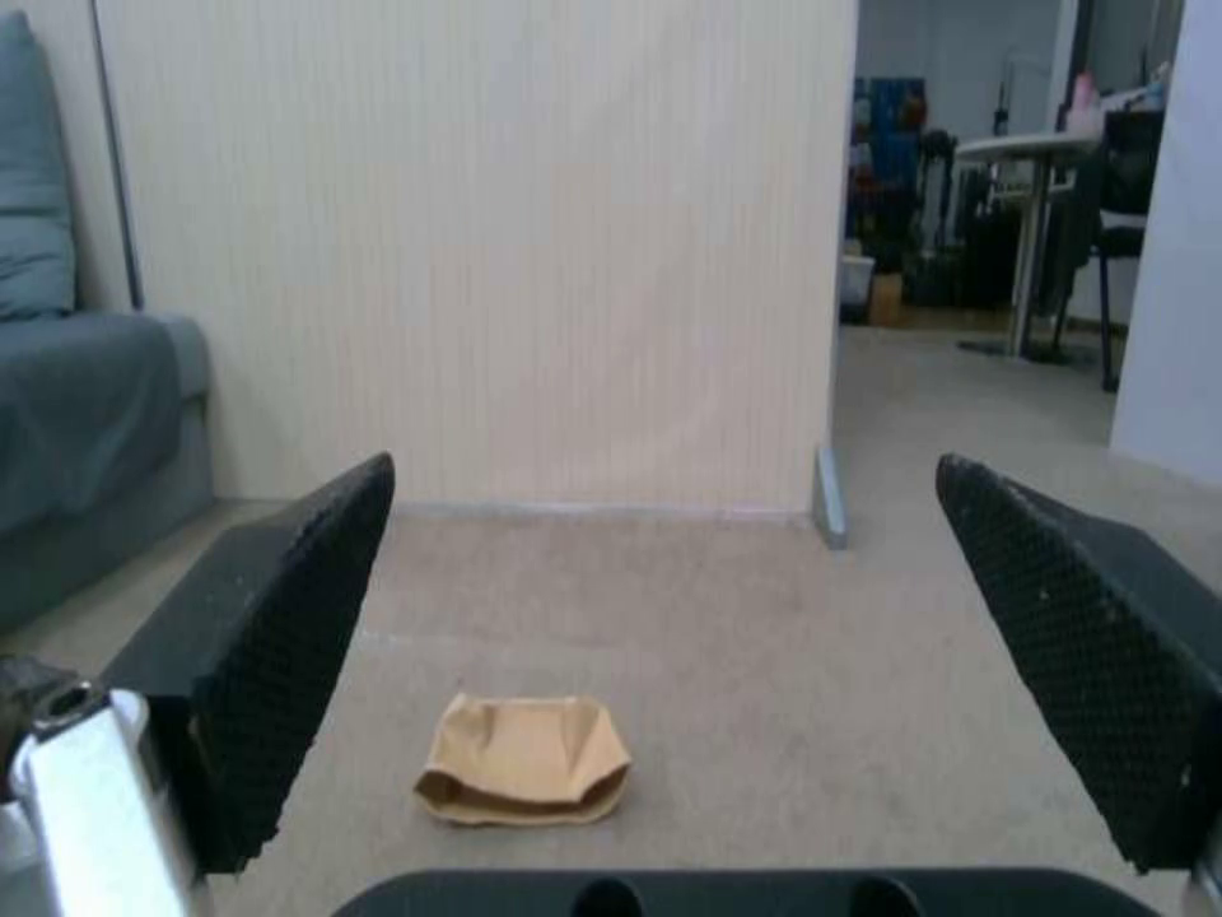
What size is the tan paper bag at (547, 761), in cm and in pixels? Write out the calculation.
Actual size ≈ 18.1 cm
Opposite edges: (427, 758), (630, 764)
Size in pixels = √((630 - 427)² + (764 - 758)²) = 203 px
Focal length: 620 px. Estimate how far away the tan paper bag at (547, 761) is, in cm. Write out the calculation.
Depth = focal length · actual size / size in pixels = 620 · 18.1 / 203 = 55.3 cm
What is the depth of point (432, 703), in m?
0.712
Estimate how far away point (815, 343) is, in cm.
115.4
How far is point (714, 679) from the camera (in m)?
0.750
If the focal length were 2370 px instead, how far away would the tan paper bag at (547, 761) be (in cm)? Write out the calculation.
Depth = focal length · actual size / size in pixels = 2370 · 18.1 / 203 = 211.3 cm
